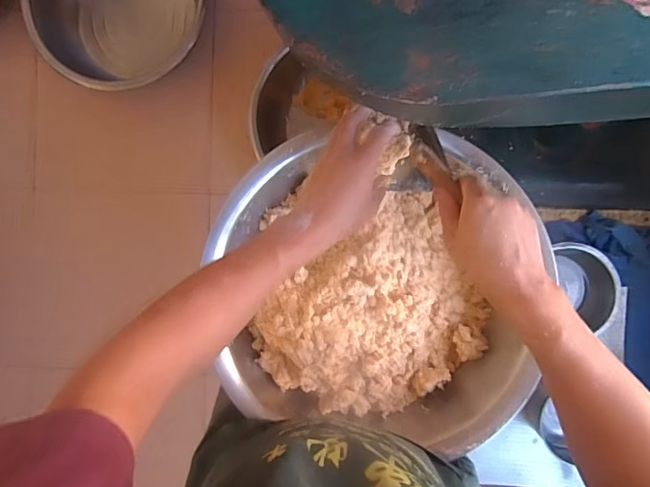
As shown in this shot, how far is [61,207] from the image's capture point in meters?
1.562

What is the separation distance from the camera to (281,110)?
141.7 centimetres

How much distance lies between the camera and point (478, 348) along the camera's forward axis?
64.0 centimetres

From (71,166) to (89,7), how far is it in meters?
0.498

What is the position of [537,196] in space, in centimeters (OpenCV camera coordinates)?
(40.5, -9.0, 85.6)

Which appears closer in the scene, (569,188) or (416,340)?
(416,340)

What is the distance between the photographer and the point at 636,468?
1.074 feet

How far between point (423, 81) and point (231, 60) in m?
1.220

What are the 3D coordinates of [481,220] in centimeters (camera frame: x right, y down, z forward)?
(13.8, -2.0, 39.5)

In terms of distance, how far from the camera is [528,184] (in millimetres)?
860

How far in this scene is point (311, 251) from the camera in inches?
17.21

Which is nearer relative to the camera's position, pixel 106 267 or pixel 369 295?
pixel 369 295

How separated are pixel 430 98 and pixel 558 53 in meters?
0.081

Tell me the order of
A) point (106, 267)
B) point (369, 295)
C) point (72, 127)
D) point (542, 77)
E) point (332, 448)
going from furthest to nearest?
point (106, 267)
point (72, 127)
point (369, 295)
point (332, 448)
point (542, 77)

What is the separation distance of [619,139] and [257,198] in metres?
0.655

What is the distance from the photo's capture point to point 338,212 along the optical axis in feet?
1.460

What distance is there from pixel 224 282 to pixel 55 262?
5.026 ft

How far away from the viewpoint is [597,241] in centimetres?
85.5

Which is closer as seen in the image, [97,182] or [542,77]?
[542,77]

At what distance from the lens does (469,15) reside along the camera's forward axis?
0.279 metres

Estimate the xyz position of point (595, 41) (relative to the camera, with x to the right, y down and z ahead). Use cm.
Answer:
(16.6, -12.4, 27.4)

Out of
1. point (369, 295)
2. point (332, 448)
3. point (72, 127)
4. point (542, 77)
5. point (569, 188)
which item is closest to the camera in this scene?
point (542, 77)

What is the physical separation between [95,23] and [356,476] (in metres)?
1.569
